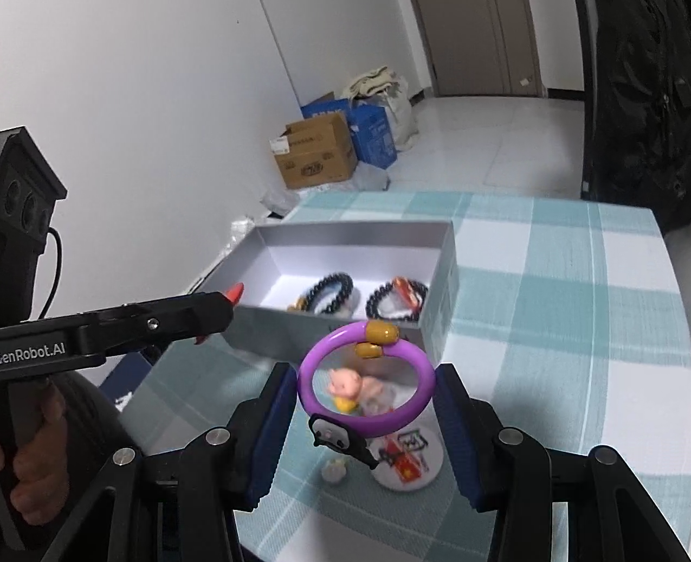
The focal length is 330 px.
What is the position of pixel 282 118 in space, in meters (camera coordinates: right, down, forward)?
(-0.268, -0.666, 1.246)

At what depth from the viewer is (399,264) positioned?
0.866ft

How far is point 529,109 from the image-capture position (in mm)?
1657

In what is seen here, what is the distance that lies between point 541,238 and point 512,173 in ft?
3.536

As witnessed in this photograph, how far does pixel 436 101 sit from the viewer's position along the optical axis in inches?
85.11

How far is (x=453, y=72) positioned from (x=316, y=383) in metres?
2.560

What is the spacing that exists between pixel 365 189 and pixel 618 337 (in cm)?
109.1

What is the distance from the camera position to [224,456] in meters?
0.069

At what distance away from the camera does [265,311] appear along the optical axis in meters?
0.208

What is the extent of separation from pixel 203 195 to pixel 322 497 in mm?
1083

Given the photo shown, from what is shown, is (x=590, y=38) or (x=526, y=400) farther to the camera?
(x=590, y=38)

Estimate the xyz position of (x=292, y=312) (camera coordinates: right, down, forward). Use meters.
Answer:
(-0.032, 0.019, 0.196)

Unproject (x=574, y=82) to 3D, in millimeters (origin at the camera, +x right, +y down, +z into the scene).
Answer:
(1524, -1362, 1571)

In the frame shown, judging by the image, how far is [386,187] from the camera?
1298 mm

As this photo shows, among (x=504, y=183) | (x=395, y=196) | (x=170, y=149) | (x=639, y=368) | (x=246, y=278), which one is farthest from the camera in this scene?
(x=504, y=183)

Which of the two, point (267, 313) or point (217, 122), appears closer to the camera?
point (267, 313)

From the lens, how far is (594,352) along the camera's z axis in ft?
0.554

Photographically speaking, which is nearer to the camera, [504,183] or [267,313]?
[267,313]

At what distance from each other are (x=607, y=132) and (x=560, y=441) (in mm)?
449

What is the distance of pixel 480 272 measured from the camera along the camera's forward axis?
0.260 meters

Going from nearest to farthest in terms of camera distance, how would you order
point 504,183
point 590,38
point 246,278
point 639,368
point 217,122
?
point 639,368, point 246,278, point 590,38, point 217,122, point 504,183

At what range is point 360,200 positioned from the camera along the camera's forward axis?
41.1 cm

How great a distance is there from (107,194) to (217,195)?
0.405 meters
